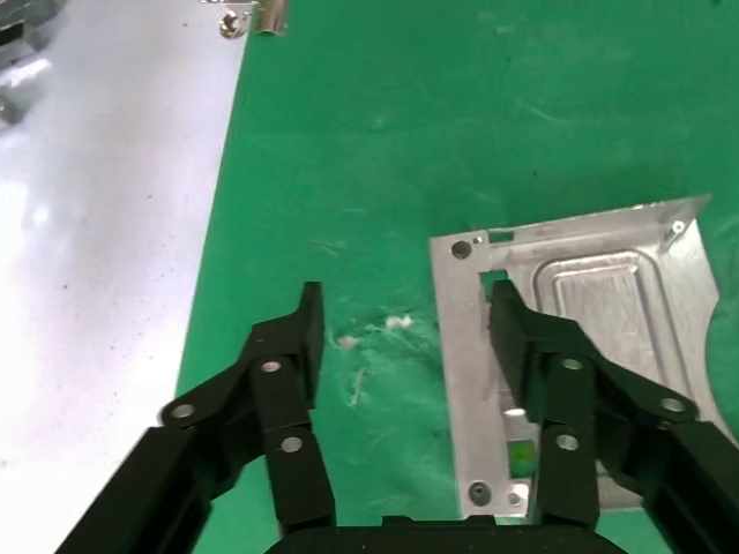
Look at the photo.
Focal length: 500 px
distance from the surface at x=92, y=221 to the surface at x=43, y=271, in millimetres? 60
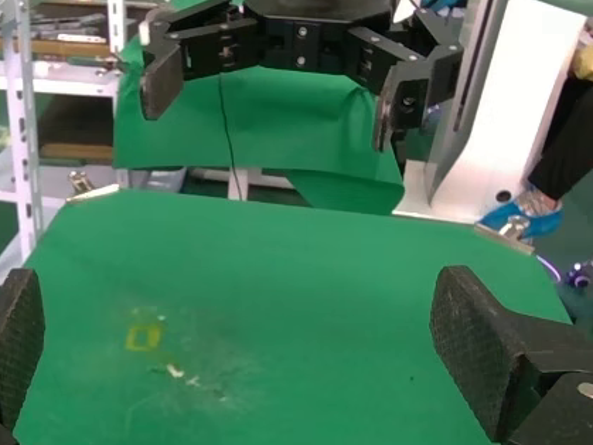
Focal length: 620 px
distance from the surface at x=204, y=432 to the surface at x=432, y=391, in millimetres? 217
